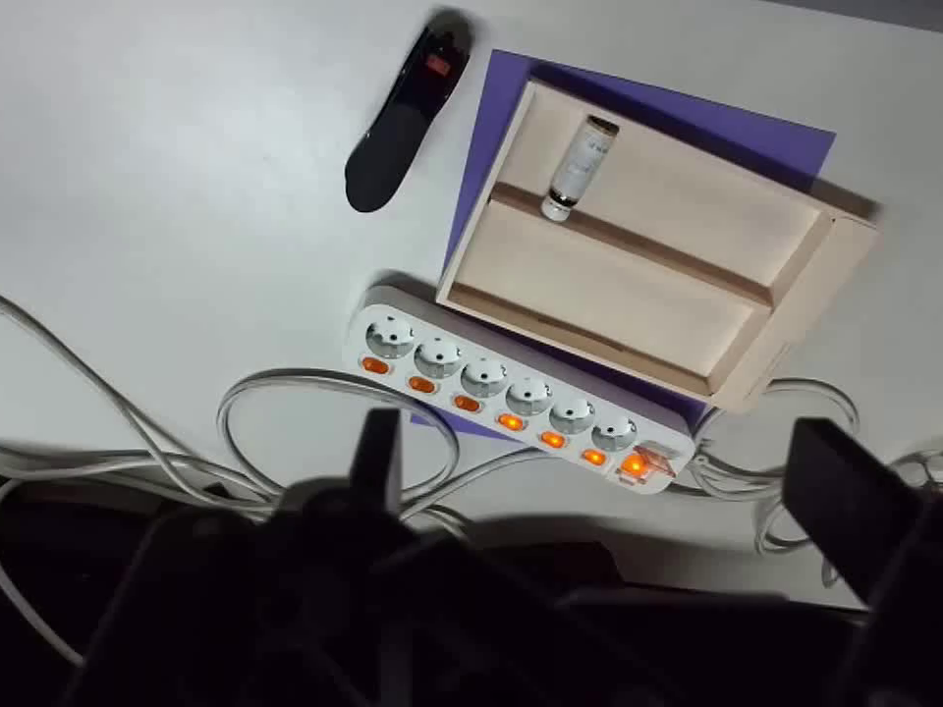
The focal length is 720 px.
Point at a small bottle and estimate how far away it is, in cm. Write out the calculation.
Location: (597, 131)
Endpoints: (549, 219), (604, 120)
Size in the image = √((604 - 549)² + (219 - 120)²) = 113 px
True size ≈ 7.9 cm
Depth = focal length · true size / size in the image = 720 · 7.9 / 113 = 50.3 cm
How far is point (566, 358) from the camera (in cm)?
62.5
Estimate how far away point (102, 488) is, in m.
0.703
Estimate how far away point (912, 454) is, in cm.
68.0
